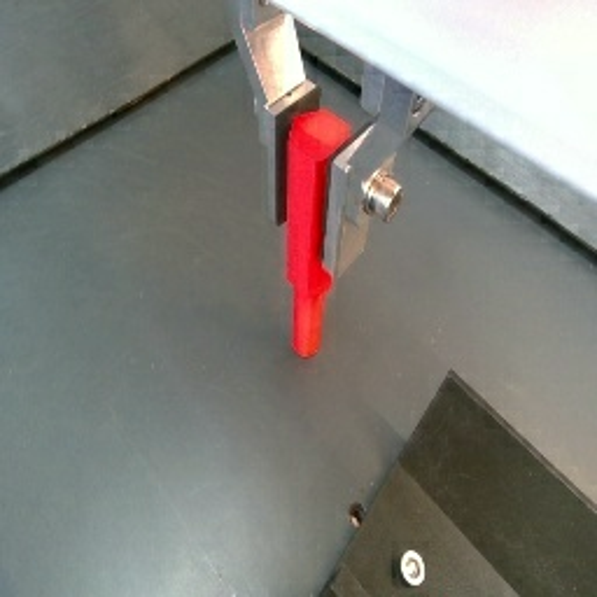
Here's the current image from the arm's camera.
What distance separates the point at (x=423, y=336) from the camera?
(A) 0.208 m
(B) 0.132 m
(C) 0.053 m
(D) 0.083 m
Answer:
A
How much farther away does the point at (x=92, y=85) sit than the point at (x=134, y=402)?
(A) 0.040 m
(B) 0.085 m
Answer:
B
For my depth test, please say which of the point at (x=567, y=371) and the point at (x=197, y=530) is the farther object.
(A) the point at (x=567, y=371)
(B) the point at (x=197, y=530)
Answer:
A
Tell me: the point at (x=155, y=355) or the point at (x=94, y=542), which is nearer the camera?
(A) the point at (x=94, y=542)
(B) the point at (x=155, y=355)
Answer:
A
